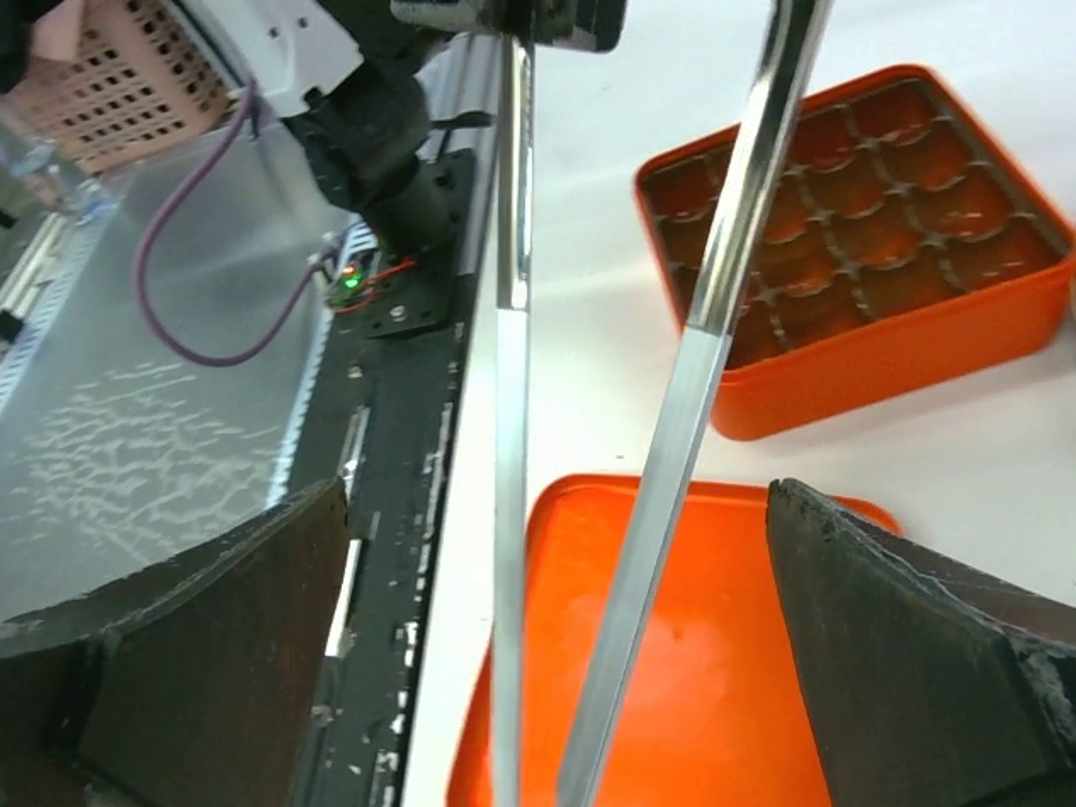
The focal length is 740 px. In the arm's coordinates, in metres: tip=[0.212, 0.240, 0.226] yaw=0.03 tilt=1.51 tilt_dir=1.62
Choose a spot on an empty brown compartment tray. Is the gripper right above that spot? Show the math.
Empty brown compartment tray: at (850, 238)
Spot straight below the gripper: (713, 724)
Error right in the picture ≈ 0.108 m
Error up in the picture ≈ 0.235 m
Picture right, in the arm's axes = (cos(yaw), sin(yaw)) = (cos(0.03), sin(0.03)) = (1.000, 0.030)
Picture up, in the arm's axes = (-sin(yaw), cos(yaw)) = (-0.030, 1.000)
Move = error right · picture right + error up · picture up = 0.108 · (1.000, 0.030) + 0.235 · (-0.030, 1.000) = (0.101, 0.238) m
Goal = tip + move = (0.212, 0.240) + (0.101, 0.238) = (0.313, 0.478) m
Distance to move = √(0.101² + 0.238²) = 0.259 m
Lined up (within 0.02 m)? 0.259 ≥ 0.02, so no
